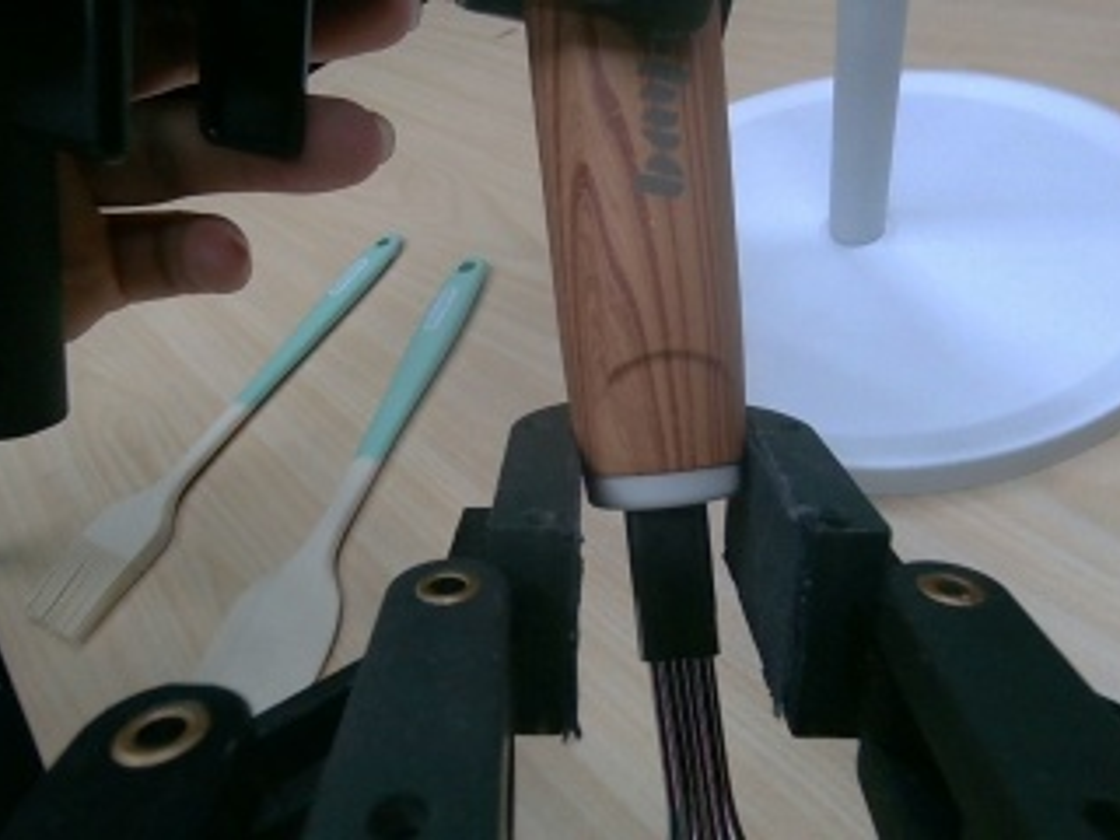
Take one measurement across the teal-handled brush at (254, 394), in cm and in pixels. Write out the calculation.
Physical size ≈ 20.0 cm
Edge pixels: (47, 625), (398, 235)
Size in pixels = √((398 - 47)² + (625 - 235)²) = 525 px
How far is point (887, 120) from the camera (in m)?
0.23
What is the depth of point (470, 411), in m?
0.27
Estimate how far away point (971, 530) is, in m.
0.20
